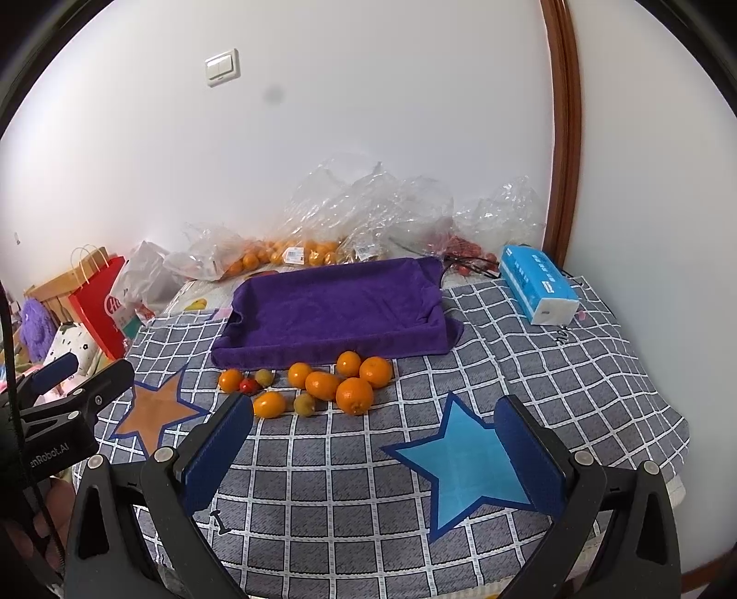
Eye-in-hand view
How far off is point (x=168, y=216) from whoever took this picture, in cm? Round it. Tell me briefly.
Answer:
The camera is separated from point (x=168, y=216) by 63 cm.
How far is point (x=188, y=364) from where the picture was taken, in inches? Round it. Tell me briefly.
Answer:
The estimated depth of point (x=188, y=364) from the camera is 15 in.
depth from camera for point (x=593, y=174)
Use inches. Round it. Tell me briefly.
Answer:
From the lens, point (x=593, y=174) is about 17 in away.
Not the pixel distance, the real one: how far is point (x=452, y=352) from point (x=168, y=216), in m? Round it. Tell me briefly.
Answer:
The vector from point (x=452, y=352) to point (x=168, y=216) has a length of 0.82 m.
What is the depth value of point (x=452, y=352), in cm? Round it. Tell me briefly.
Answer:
In camera coordinates, point (x=452, y=352) has a depth of 38 cm.
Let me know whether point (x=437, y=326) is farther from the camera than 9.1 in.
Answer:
yes
